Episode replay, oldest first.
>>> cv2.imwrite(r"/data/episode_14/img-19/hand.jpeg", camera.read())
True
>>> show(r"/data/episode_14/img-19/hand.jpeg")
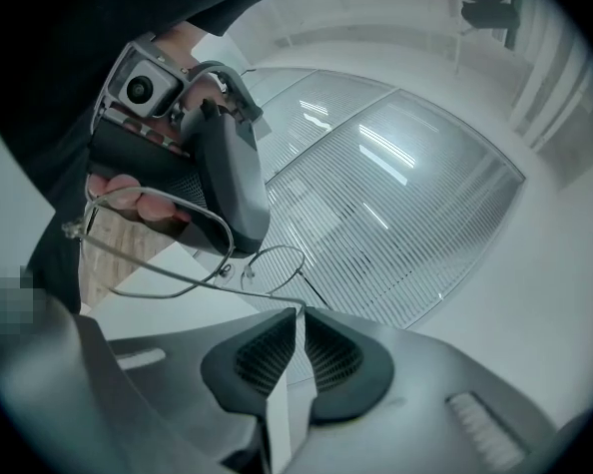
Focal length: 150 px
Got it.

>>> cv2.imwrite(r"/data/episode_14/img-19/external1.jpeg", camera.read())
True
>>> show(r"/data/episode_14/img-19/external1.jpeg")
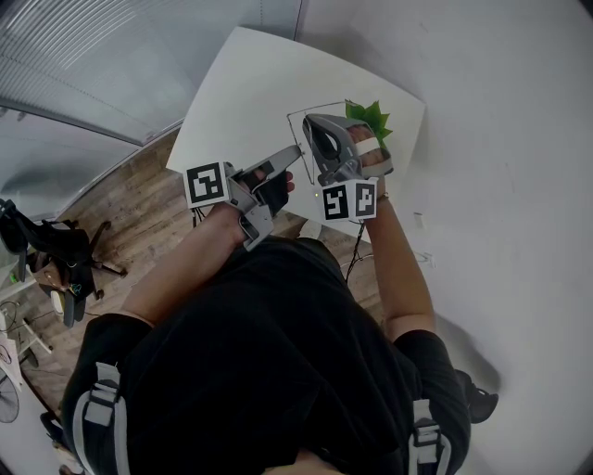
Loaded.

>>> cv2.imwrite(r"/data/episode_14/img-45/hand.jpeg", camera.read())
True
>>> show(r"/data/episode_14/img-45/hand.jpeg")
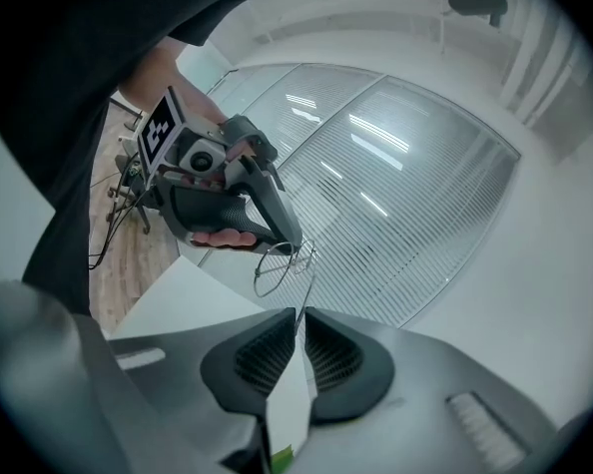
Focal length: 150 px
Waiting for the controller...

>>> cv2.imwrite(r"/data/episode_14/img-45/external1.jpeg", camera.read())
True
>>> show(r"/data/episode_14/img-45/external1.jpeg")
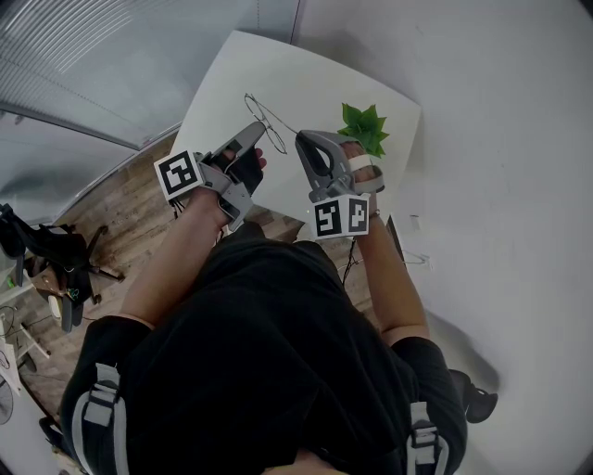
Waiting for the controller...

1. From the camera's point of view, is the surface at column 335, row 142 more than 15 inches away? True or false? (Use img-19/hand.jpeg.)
true
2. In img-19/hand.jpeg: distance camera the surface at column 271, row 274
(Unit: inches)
34.3 inches
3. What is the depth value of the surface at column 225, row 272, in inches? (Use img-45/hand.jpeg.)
44.2 inches
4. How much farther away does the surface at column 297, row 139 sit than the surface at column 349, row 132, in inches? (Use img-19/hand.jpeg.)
7.0 inches
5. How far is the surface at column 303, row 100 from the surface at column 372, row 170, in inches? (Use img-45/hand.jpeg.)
42.6 inches
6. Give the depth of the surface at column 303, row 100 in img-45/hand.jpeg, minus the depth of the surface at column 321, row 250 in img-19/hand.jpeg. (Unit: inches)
14.8 inches
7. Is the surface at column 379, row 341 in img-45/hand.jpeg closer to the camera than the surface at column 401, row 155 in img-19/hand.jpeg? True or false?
true
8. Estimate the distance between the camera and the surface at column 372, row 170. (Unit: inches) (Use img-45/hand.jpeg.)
30.9 inches
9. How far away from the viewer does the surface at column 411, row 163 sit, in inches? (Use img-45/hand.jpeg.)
27.1 inches
